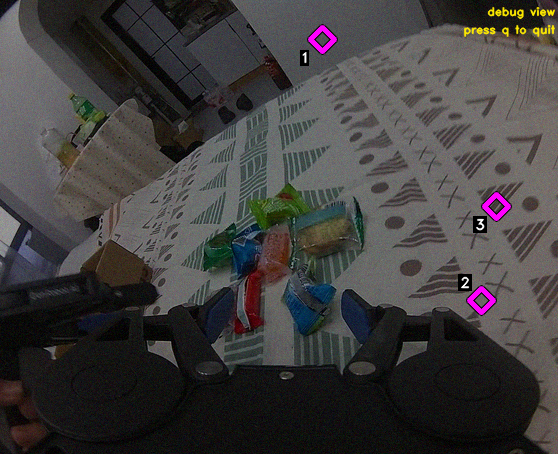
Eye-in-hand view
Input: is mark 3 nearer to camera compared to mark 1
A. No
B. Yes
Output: B. Yes
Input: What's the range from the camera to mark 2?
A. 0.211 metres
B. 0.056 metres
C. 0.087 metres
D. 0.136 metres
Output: D. 0.136 metres
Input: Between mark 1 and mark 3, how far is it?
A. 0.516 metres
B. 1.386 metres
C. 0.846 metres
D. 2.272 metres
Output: B. 1.386 metres
